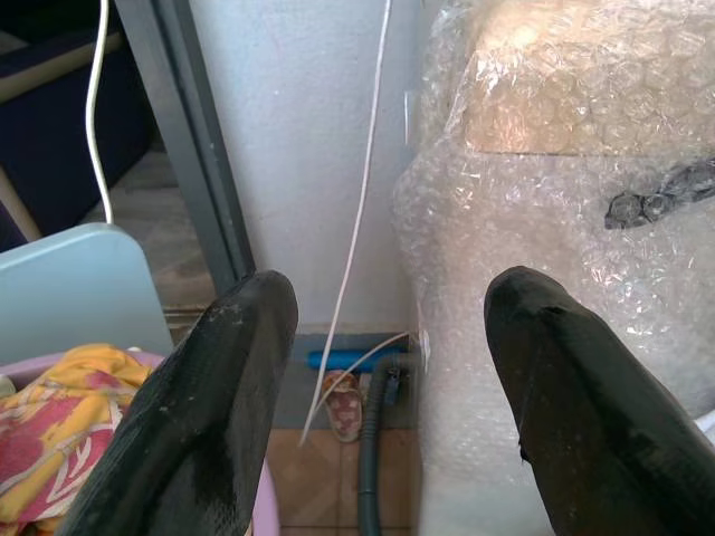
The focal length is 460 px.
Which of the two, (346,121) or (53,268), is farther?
(346,121)

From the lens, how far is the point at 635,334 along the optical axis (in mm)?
224

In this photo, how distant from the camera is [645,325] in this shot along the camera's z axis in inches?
8.68

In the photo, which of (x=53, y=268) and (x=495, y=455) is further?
(x=53, y=268)

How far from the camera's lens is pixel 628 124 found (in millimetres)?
181

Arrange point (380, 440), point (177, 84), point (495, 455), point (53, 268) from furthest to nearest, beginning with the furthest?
point (380, 440), point (177, 84), point (53, 268), point (495, 455)

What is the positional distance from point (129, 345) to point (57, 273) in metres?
0.11

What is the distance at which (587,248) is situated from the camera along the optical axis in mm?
208

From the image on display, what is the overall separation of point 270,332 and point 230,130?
2.533 feet

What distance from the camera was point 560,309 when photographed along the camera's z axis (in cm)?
7.8

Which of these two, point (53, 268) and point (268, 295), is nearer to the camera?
point (268, 295)

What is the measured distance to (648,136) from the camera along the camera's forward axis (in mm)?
182

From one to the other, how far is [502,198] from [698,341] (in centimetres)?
12.2

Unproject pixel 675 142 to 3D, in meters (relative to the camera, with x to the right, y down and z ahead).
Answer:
(0.125, -0.049, 0.182)

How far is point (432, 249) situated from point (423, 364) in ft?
0.30

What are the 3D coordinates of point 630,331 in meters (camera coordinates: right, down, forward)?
(0.132, 0.033, 0.223)

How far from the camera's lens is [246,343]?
70 millimetres

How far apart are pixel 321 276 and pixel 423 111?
690 mm

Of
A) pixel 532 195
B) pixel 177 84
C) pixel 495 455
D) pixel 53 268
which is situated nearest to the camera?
pixel 532 195

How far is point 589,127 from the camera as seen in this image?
183mm

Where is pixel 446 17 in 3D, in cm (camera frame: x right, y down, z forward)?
(3.4, -10.2, 18.7)

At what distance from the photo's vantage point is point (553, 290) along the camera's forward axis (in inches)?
3.45

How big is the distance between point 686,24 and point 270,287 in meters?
0.18
